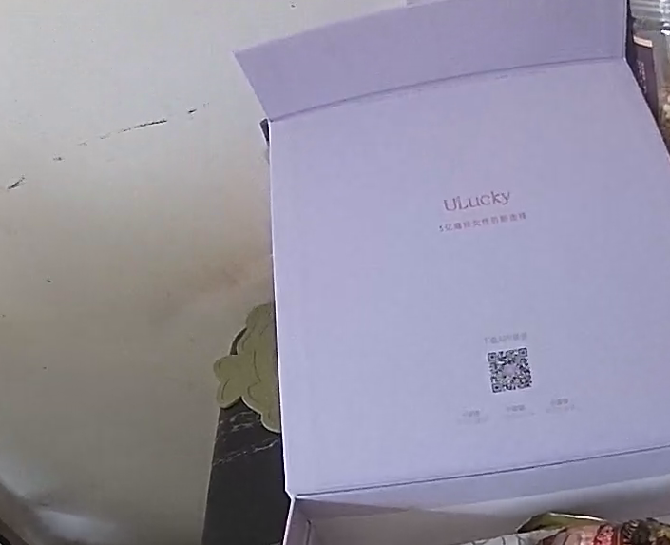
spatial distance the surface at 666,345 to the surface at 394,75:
0.21 metres.
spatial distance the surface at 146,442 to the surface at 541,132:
0.52 metres.
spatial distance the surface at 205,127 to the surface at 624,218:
0.32 metres.
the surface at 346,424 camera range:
0.27 metres.
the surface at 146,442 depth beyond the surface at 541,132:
0.31 metres.
